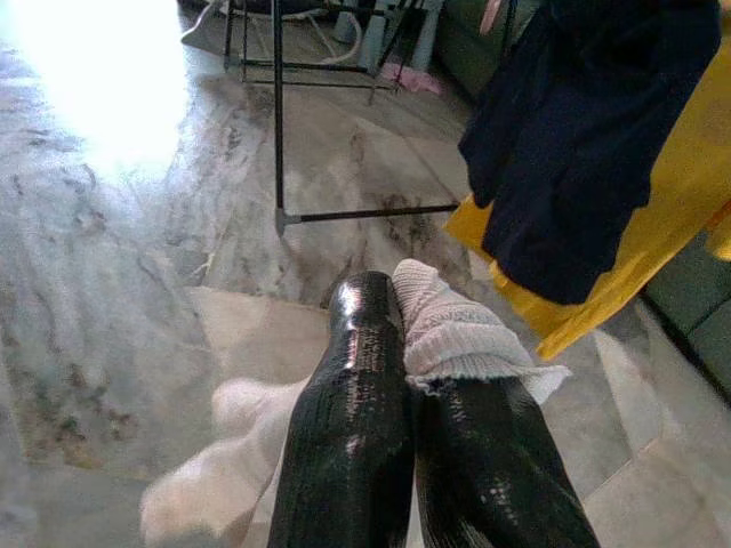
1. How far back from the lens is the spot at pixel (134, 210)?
approx. 103 cm
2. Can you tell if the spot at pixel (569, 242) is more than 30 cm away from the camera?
yep
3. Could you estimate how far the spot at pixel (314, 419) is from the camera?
approx. 6 cm
